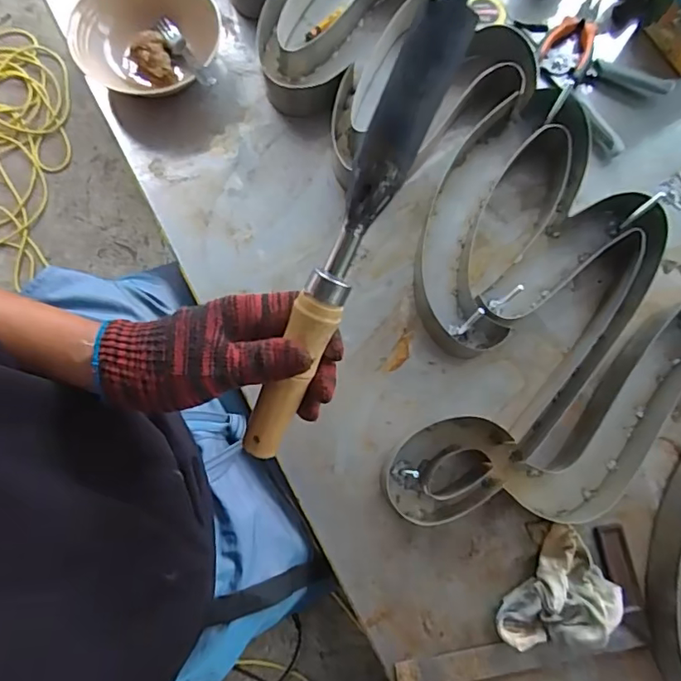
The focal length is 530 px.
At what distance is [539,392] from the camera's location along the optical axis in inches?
22.64

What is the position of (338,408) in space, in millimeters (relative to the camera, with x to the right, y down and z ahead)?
(-2, 73, 572)

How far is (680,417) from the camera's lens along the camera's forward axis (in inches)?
22.81

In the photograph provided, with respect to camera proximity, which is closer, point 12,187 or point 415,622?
point 415,622

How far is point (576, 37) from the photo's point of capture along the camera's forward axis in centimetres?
67.6

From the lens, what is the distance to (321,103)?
0.631 meters

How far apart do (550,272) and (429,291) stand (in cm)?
14.1

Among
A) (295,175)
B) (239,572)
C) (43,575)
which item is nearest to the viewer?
(43,575)

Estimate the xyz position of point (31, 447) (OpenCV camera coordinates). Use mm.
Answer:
(-177, 61, 311)

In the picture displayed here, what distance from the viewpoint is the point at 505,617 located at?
1.691 feet

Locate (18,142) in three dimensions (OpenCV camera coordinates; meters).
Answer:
(-0.865, -0.532, 1.445)

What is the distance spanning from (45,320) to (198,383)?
10.7cm

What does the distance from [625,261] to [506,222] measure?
0.477ft

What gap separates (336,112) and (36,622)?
578 mm

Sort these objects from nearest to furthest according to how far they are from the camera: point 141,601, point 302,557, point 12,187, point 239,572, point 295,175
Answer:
point 141,601, point 239,572, point 302,557, point 295,175, point 12,187

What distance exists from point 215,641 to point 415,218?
473 millimetres

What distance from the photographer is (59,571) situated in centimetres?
31.1

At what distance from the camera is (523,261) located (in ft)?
1.977

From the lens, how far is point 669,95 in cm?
66.6

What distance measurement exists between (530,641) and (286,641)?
85.0cm

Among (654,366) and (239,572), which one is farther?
(654,366)

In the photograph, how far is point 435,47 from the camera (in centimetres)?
27.2

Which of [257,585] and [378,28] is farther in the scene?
[378,28]
